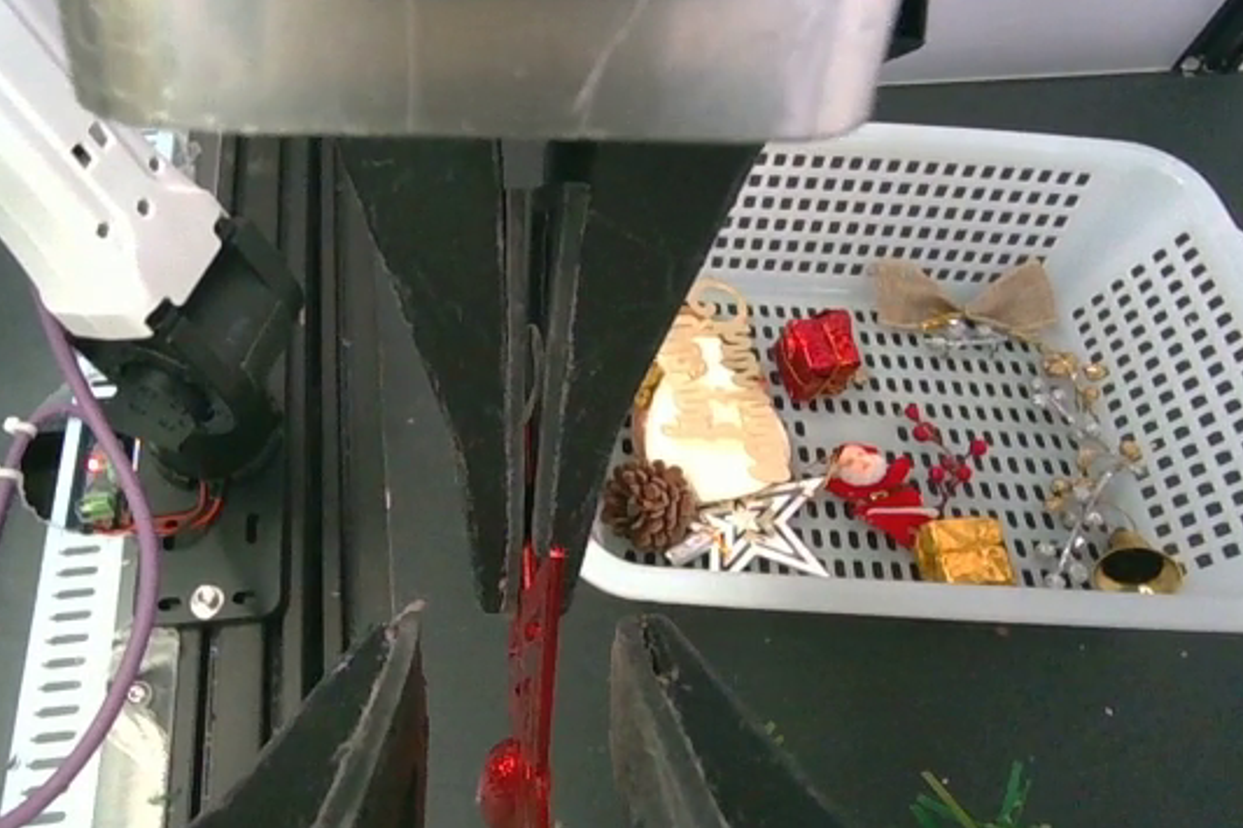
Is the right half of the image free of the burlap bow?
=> no
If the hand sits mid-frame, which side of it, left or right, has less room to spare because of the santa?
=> right
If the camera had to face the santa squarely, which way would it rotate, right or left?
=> right
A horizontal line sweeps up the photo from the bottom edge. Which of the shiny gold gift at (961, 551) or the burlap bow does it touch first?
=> the shiny gold gift
